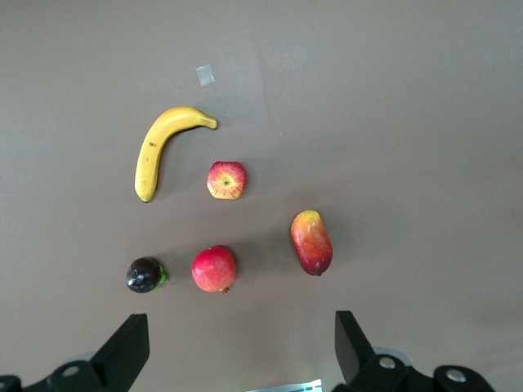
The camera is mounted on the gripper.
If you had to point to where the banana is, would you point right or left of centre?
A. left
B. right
A

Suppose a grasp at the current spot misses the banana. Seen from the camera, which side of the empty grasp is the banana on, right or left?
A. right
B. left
B

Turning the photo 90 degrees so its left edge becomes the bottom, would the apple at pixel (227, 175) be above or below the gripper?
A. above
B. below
B

